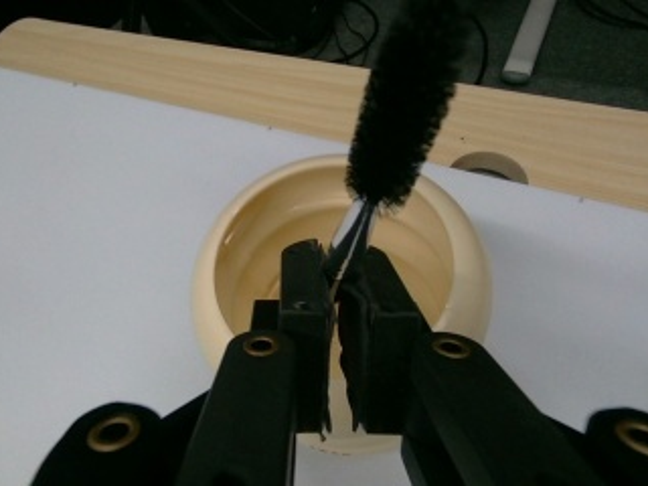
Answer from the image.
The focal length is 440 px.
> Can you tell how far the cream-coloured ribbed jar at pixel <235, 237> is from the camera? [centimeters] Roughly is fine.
Maybe 16 centimeters.
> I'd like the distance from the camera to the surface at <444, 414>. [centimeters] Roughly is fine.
Depth: 6 centimeters.
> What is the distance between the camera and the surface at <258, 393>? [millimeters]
Somewhere near 60 millimeters.
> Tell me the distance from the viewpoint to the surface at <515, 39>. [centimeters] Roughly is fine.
About 126 centimeters from the camera.
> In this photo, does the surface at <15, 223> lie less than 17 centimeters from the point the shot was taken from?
no
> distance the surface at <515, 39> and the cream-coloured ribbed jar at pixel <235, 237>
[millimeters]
I'd say 1356 millimeters.
